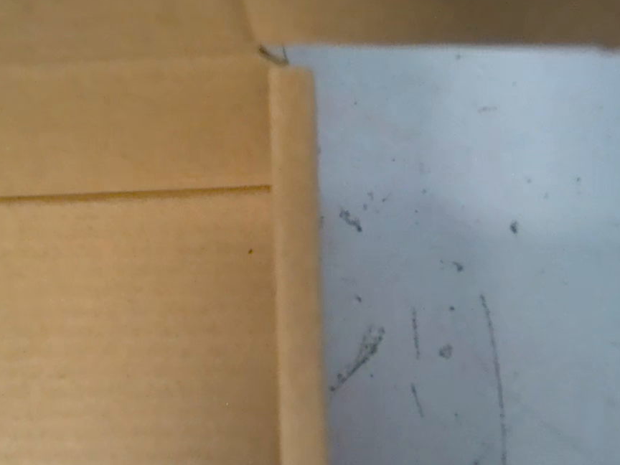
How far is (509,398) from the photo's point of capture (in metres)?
0.102

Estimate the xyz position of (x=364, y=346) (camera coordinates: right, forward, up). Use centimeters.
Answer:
(1.2, 10.5, -2.3)

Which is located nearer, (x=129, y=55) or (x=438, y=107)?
(x=129, y=55)

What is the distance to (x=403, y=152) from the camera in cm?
11.2

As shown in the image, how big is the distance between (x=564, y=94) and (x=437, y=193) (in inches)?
1.42

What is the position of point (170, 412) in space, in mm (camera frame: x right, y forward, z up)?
(-29, 99, -35)

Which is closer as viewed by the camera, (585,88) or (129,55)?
(129,55)

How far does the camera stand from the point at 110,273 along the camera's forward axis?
0.104 meters

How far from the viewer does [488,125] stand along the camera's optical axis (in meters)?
0.112

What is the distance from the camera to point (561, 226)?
0.353ft

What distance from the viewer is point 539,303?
0.345ft

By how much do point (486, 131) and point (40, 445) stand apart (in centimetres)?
11.6

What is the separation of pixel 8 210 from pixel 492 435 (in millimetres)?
115

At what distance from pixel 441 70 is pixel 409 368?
6.4 centimetres

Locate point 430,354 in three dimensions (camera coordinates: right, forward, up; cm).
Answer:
(2.6, 10.4, -2.5)

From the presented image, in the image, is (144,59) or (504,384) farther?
(504,384)

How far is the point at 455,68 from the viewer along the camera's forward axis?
11.5 centimetres

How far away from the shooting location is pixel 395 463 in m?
0.101

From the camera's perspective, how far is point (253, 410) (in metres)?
0.098

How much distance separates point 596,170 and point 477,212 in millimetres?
28

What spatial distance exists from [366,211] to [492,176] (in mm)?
29
